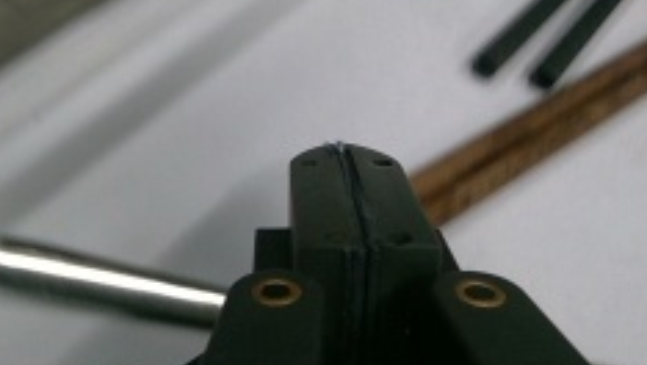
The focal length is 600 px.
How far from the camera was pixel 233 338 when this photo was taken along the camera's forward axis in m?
0.062

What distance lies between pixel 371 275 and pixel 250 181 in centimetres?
5.9

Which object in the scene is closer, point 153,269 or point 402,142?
point 153,269

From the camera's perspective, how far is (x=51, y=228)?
0.392 feet

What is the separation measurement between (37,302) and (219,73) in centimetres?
6.4

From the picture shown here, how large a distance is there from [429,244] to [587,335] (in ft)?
0.225

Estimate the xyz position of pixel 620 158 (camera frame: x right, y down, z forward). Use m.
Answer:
(0.070, -0.006, 0.146)

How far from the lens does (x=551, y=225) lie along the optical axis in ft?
0.446

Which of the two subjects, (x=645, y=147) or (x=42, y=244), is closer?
(x=42, y=244)

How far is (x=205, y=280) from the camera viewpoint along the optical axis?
12.0 cm

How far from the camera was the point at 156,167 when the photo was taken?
0.420 feet

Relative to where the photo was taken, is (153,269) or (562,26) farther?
(562,26)

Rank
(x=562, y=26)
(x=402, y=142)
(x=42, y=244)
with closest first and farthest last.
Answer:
(x=42, y=244), (x=402, y=142), (x=562, y=26)

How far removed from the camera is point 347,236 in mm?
78

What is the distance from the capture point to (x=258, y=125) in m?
0.136

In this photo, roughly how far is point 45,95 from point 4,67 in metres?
0.012

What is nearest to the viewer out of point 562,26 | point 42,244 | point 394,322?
point 394,322

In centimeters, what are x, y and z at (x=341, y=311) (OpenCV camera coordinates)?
(0.2, 1.6, 7.7)

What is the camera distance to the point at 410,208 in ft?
0.275

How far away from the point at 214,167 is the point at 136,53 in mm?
35

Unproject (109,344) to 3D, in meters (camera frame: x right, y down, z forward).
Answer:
(-0.041, 0.031, 0.112)

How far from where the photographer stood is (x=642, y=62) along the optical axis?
0.521ft
